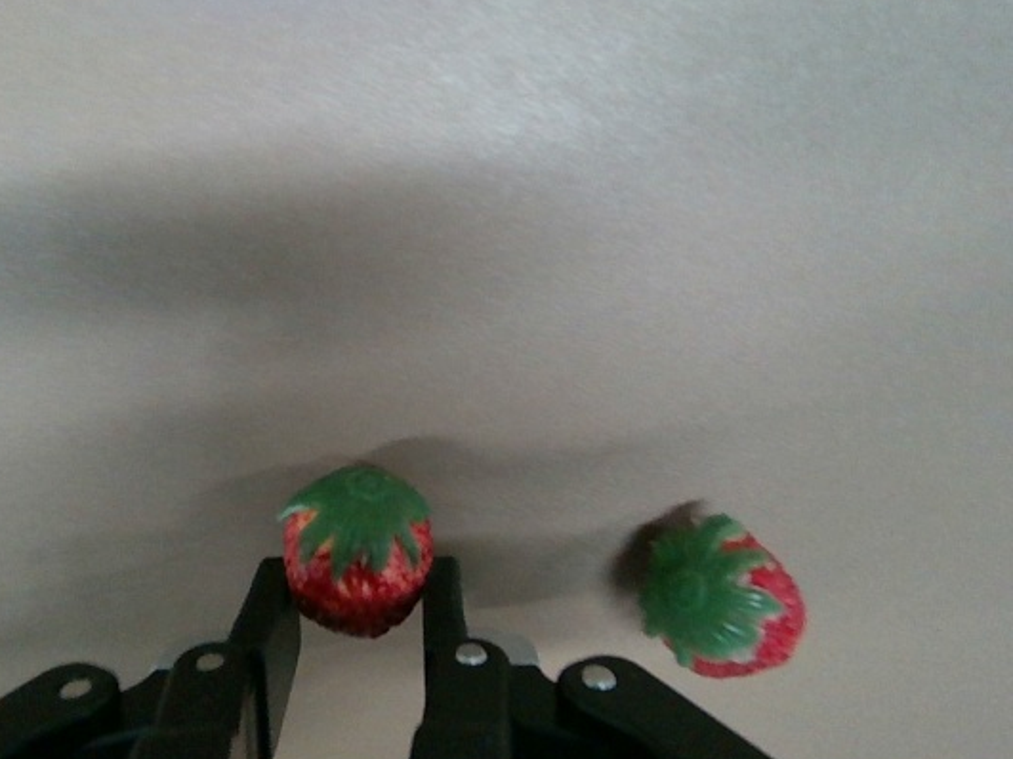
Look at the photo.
How broad is the strawberry near (357, 534)?
2.8 cm.
I'd like the distance from the camera to the strawberry near (357, 534).
A. 13.3 cm
B. 22.1 cm
C. 8.1 cm
D. 36.7 cm
A. 13.3 cm
